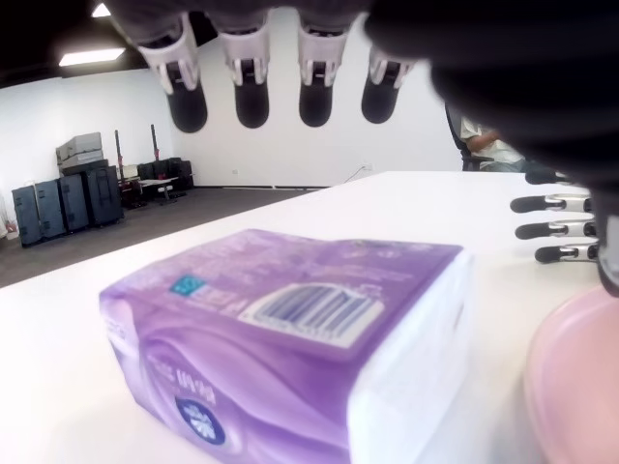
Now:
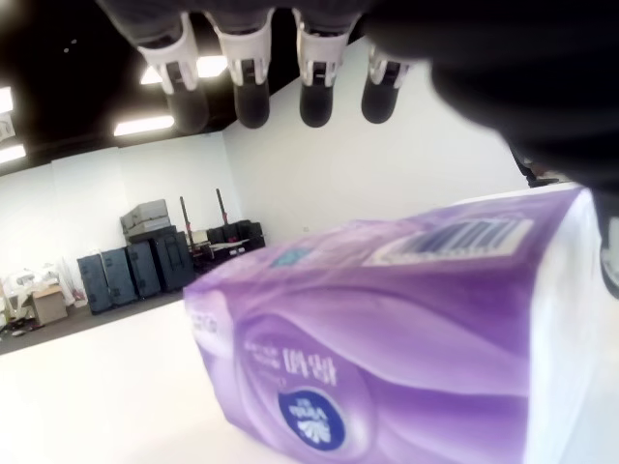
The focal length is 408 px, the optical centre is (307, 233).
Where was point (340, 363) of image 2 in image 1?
[218, 393]
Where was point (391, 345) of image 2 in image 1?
[251, 391]
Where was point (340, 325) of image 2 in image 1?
[217, 366]
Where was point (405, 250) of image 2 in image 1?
[272, 313]
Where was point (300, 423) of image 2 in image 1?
[192, 420]
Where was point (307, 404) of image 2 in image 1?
[196, 409]
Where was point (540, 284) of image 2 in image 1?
[362, 382]
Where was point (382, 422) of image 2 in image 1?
[249, 438]
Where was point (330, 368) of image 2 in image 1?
[211, 393]
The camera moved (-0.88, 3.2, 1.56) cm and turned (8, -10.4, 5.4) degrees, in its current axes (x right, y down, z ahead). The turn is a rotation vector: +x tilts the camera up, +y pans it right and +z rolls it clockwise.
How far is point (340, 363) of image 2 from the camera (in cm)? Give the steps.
In image 1: (218, 393)
Lens distortion: too large to triangulate
Depth by eye ≈ 8.5 cm
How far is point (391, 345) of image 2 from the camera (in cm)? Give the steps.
In image 1: (251, 391)
Lens distortion: too large to triangulate
Depth by eye ≈ 7.5 cm
